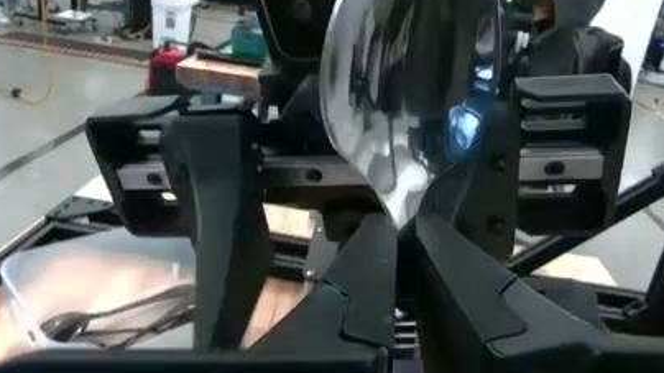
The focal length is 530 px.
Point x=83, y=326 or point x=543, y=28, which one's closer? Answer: point x=83, y=326
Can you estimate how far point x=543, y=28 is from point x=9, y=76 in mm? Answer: 3928
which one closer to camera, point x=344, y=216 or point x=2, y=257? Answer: point x=344, y=216
